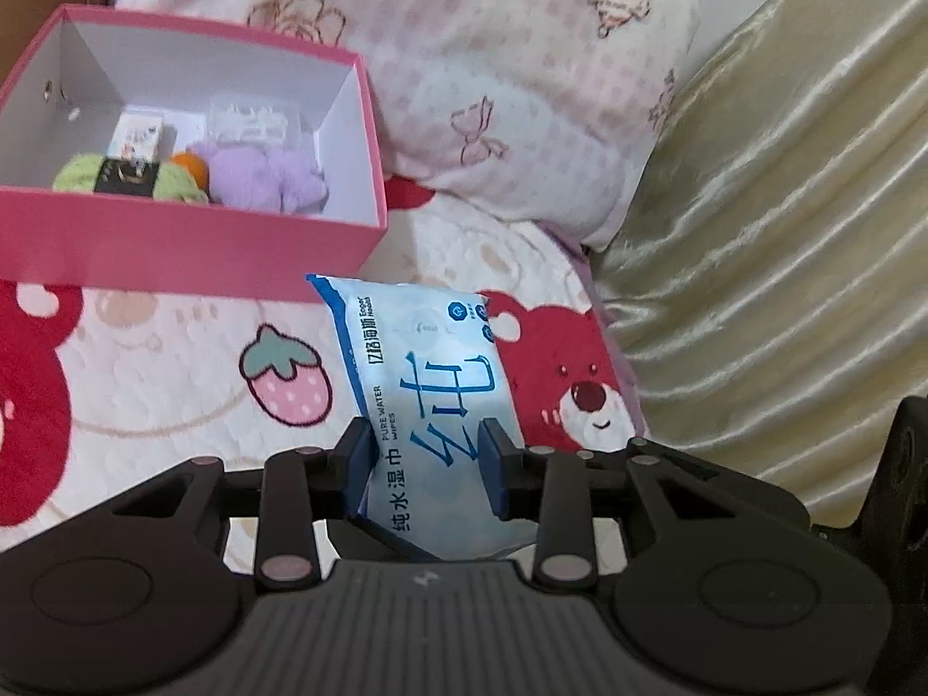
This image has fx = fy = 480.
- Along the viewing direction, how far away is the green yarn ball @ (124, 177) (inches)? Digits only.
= 10.3
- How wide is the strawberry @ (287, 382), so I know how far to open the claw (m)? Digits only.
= 0.079
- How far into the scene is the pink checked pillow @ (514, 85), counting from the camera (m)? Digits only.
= 0.450
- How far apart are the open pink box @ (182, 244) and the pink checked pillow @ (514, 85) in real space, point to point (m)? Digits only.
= 0.362
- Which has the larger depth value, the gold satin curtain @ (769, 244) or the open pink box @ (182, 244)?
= gold satin curtain
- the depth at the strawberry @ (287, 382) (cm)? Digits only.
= 33.9
